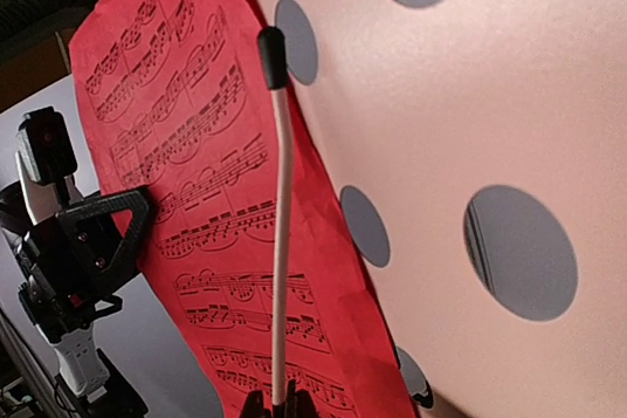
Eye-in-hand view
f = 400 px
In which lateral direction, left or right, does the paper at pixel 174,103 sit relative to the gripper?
left
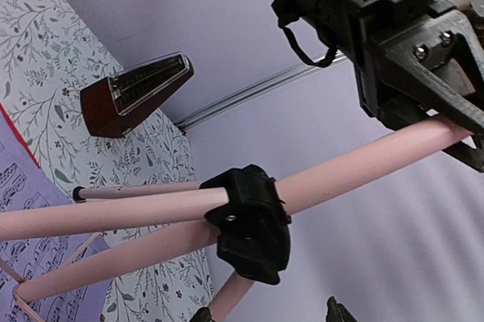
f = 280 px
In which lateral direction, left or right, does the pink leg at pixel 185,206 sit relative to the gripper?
left
